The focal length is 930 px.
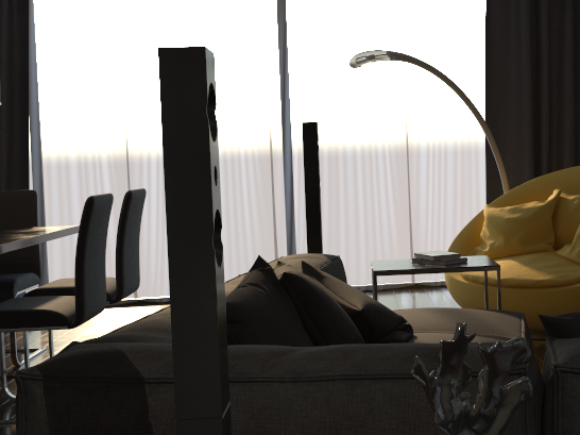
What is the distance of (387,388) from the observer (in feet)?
5.97

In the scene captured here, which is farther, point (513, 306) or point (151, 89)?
point (151, 89)

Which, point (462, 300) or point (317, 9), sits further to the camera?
point (317, 9)

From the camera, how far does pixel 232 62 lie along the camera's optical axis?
24.6 ft

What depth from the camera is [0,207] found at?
19.4 feet

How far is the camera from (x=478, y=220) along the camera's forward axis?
6.20 metres

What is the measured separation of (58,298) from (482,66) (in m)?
4.26

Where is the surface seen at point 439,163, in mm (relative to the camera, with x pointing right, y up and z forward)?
(1217, 444, 7566)

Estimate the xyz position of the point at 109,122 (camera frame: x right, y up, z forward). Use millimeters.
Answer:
(-1358, 729, 7464)

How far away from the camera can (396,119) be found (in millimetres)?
7554

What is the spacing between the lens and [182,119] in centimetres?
149

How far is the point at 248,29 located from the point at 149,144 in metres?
1.17

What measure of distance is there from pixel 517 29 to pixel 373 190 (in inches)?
68.2

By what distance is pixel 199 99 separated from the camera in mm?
1484

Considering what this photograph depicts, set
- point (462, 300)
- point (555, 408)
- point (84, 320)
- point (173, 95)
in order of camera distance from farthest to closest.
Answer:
1. point (462, 300)
2. point (84, 320)
3. point (555, 408)
4. point (173, 95)

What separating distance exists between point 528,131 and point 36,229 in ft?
12.3

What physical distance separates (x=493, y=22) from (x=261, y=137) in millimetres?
2047

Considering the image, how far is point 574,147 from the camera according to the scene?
7.25 m

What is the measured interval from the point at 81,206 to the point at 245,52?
5.71ft

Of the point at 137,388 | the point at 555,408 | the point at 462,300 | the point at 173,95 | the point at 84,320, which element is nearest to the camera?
the point at 173,95

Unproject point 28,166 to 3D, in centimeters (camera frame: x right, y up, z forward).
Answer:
(-191, 38, 731)

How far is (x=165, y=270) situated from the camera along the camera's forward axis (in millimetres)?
7558

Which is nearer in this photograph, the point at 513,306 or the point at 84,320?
the point at 84,320
